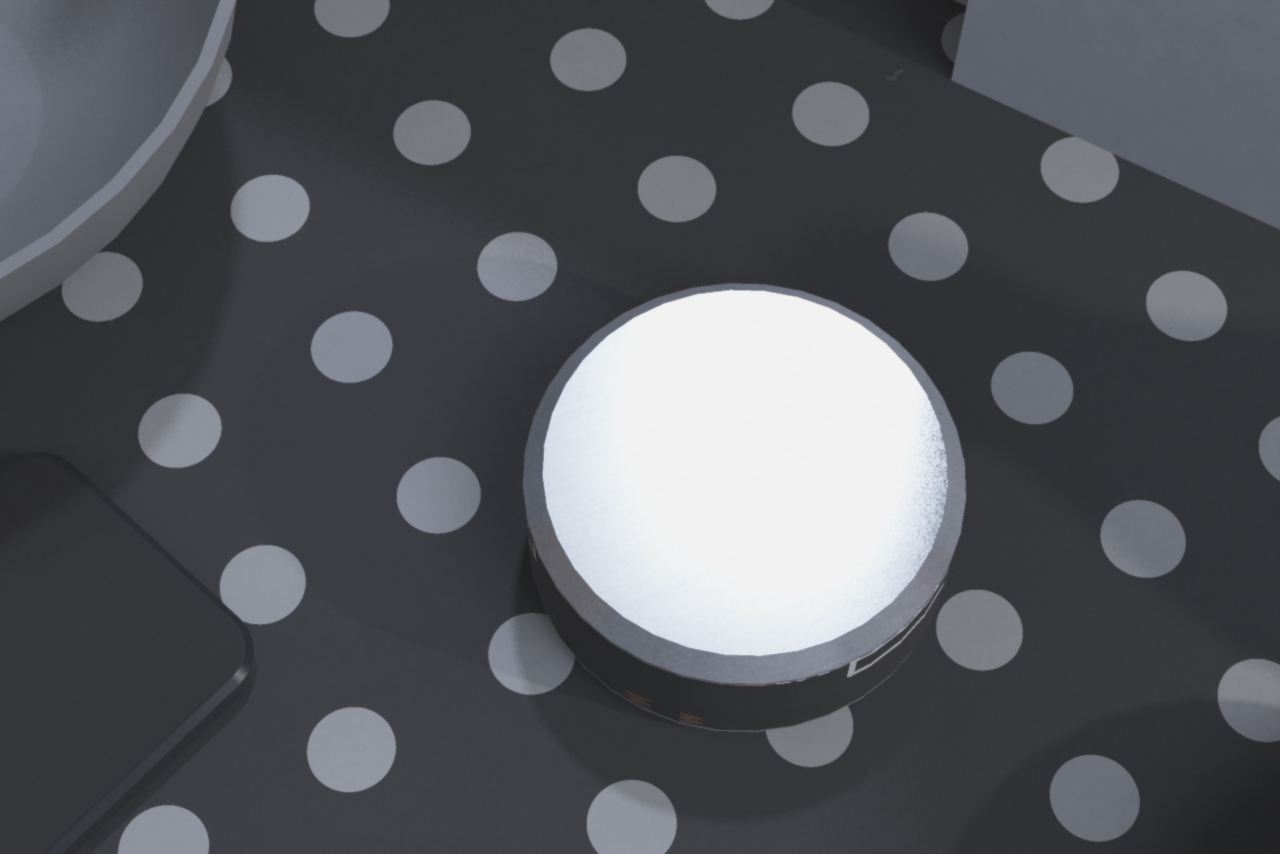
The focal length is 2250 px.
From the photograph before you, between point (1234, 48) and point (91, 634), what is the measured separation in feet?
0.839

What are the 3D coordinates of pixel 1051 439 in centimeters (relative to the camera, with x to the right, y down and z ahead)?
(8.6, 0.3, 47.0)

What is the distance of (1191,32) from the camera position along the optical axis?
0.456 metres

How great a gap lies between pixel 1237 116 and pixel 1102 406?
67mm

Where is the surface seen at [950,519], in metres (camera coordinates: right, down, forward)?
(0.059, 0.017, 0.425)

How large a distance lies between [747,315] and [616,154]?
0.075m

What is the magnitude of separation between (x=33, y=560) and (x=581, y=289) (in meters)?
0.128

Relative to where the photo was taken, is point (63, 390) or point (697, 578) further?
point (63, 390)

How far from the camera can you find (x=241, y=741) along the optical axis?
0.440 metres

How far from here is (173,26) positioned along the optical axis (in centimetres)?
48.7

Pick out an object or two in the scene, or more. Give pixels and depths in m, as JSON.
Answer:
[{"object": "can", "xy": [742, 505], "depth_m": 0.425}]

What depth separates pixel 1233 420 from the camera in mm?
472

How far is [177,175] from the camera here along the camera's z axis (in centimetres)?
49.9

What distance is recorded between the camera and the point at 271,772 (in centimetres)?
43.7

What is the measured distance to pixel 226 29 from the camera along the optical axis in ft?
1.448

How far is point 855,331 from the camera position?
0.442m

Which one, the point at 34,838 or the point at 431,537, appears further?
the point at 431,537

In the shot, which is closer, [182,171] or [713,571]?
[713,571]
